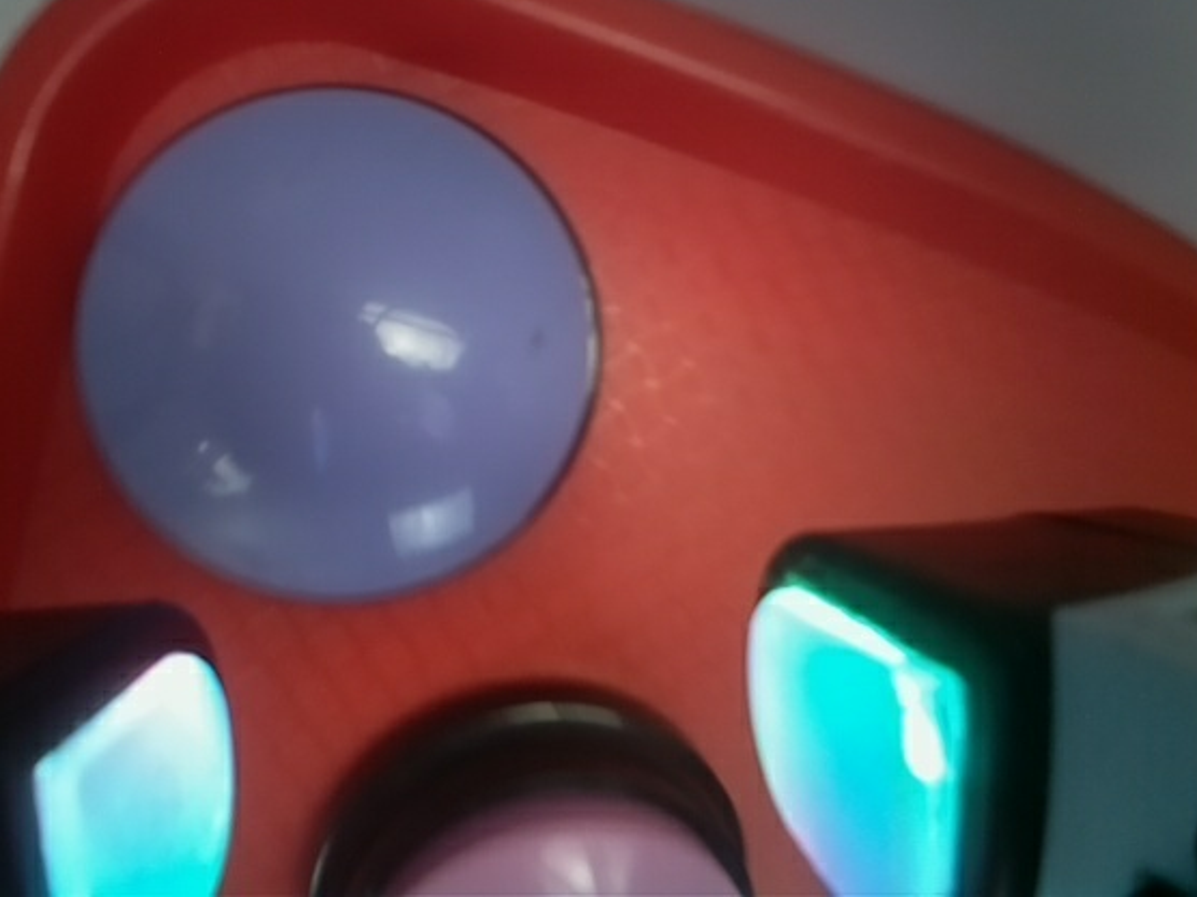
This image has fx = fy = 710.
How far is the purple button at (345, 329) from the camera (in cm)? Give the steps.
Real size ≈ 7.3 cm
Edges: (187, 551), (484, 136)
Apparent size = √((484 − 187)² + (551 − 136)²) = 510 px
Distance = focal length × real size / apparent size = 710 × 7.3 / 510 = 10.2 cm
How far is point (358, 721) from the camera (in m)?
0.136
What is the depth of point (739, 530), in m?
0.146
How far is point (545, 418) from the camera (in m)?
0.102
